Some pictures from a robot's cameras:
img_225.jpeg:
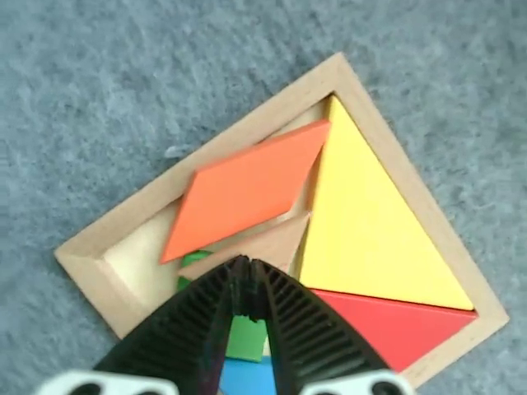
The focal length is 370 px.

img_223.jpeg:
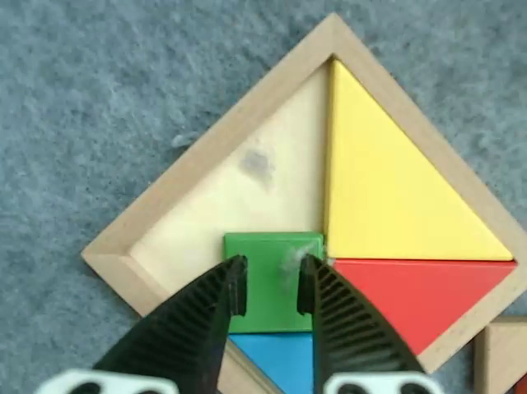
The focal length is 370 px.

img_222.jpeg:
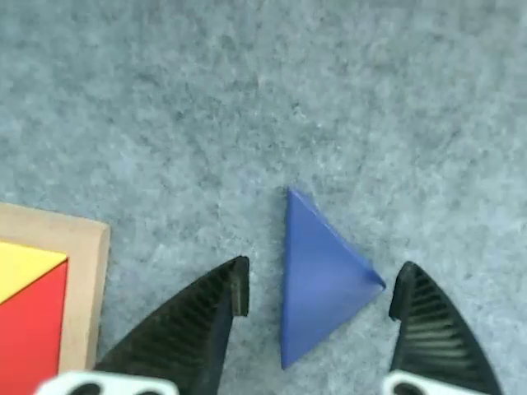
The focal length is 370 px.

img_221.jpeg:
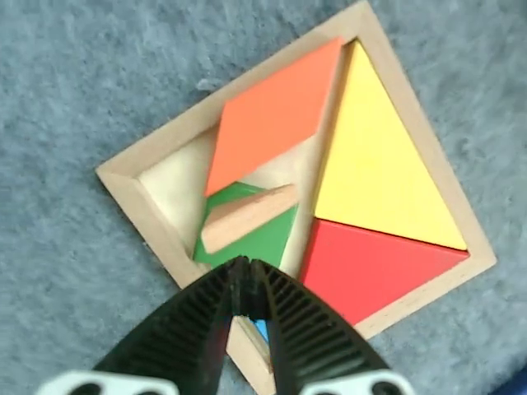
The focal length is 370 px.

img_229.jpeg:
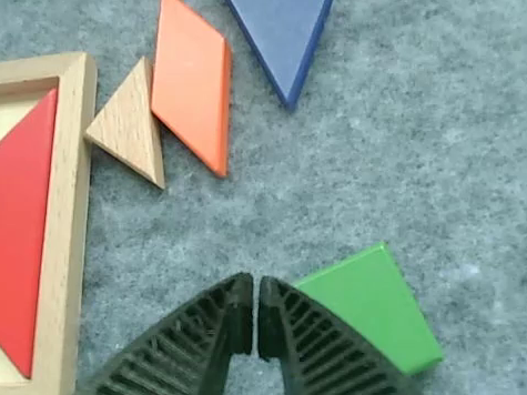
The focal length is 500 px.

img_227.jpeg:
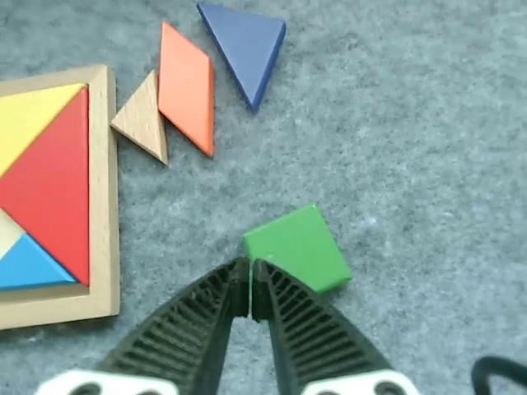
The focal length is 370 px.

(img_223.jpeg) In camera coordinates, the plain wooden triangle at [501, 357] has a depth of 0.137 m.
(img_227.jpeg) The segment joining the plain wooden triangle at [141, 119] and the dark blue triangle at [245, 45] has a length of 0.061 m.
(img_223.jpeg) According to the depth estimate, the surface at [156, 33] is 0.131 m from the camera.
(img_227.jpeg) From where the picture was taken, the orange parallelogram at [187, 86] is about 0.178 m away.
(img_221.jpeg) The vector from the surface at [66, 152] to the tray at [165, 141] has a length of 0.041 m.
